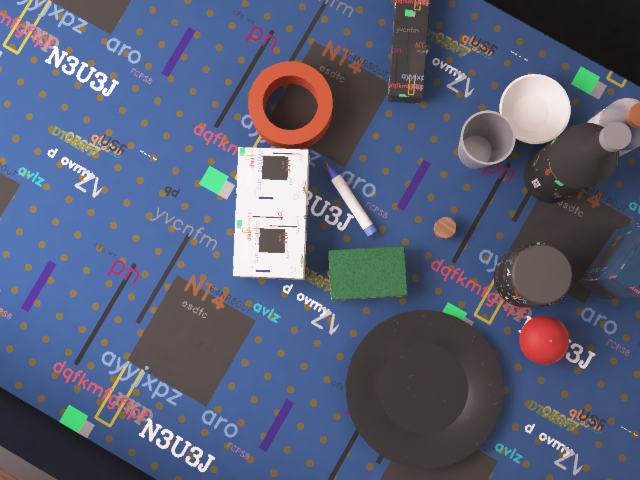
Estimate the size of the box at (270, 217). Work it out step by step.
True size ≈ 17.4 cm
Endpoints: (268, 278), (273, 148)
Size in pixels = sqrt((273 - 268)^2 + (278 - 148)^2) = 130 px
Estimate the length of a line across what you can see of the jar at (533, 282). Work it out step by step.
True size ≈ 7.8 cm
Endpoints: (532, 244), (534, 306)
Size in pixels = sqrt((534 - 532)^2 + (306 - 244)^2) = 62 px
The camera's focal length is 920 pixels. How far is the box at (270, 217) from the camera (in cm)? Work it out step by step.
Distance = focal length * true size / size in pixels = 920 * 17.4 / 130 = 123.1 cm
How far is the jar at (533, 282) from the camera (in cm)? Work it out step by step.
Distance = focal length * true size / size in pixels = 920 * 7.8 / 62 = 115.7 cm
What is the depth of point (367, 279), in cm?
124.8
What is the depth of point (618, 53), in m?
1.817
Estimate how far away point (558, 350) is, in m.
1.222
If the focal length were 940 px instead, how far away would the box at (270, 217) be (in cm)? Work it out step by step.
Distance = focal length * true size / size in pixels = 940 * 17.4 / 130 = 125.8 cm
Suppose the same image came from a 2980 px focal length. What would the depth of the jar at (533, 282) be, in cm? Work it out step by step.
Distance = focal length * true size / size in pixels = 2980 * 7.8 / 62 = 374.9 cm
